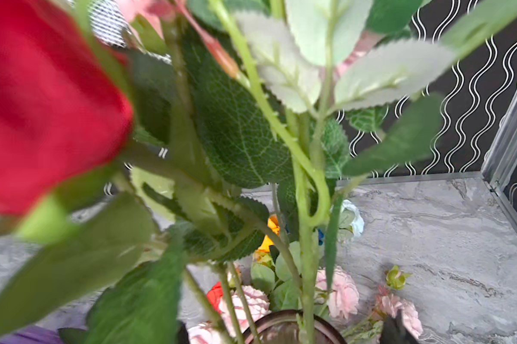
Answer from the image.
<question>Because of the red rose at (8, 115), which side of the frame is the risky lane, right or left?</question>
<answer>left</answer>
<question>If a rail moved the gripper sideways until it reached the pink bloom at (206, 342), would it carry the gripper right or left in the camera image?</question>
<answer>left</answer>
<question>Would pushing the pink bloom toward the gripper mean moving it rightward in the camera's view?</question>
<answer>yes</answer>
